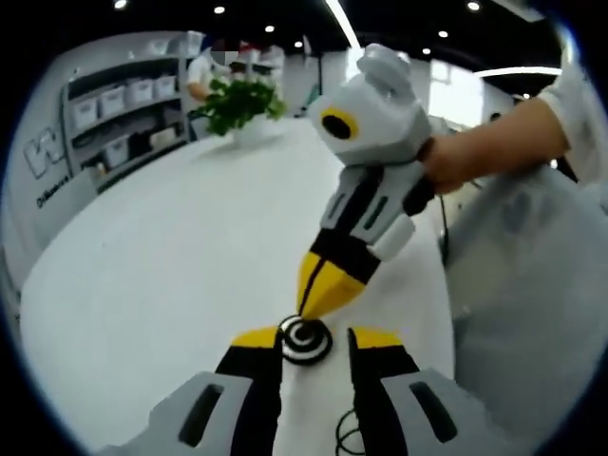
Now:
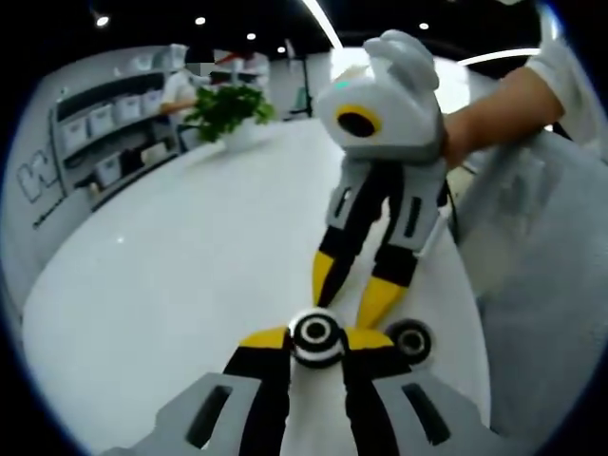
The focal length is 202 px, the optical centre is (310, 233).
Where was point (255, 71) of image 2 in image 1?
[270, 64]
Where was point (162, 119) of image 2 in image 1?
[174, 104]
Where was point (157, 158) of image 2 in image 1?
[165, 142]
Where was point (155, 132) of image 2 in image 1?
[166, 117]
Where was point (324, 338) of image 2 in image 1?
[310, 340]
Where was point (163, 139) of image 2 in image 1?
[174, 124]
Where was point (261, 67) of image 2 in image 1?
[277, 61]
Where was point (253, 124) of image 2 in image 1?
[263, 121]
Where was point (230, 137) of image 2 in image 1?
[239, 132]
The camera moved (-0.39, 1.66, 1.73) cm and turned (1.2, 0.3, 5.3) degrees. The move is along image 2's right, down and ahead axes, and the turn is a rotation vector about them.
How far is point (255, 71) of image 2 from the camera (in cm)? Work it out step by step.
Same point in image 1: (270, 64)
Lens distortion: too large to triangulate
Depth by eye ≈ 302.0 cm
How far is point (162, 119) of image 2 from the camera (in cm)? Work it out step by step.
Same point in image 1: (174, 104)
Lens distortion: too large to triangulate
Depth by eye ≈ 186.1 cm
